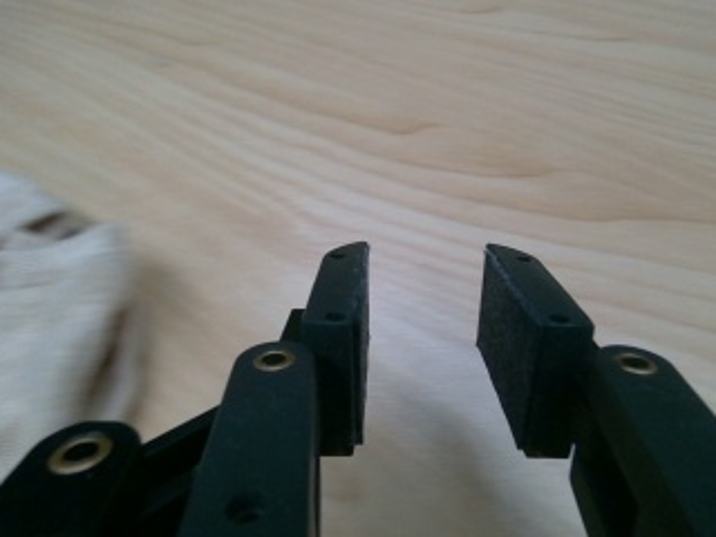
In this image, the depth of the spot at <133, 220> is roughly 17.9 cm.
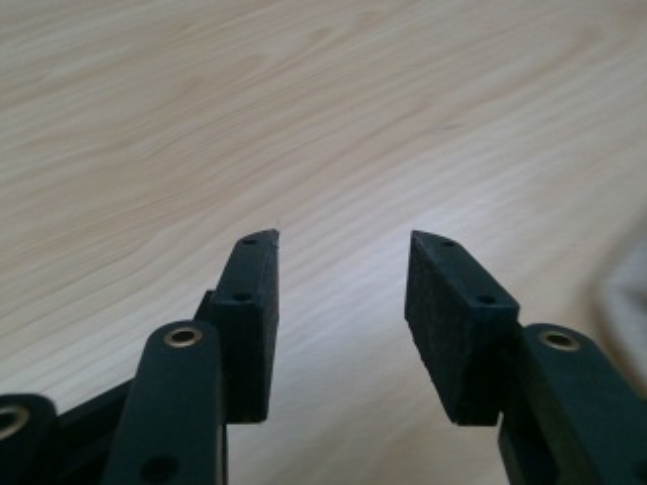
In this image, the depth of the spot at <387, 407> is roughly 14.5 cm.
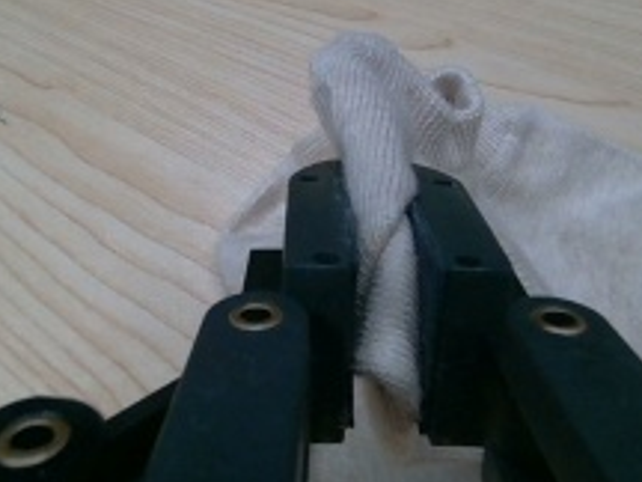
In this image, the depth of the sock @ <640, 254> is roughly 16.1 cm.
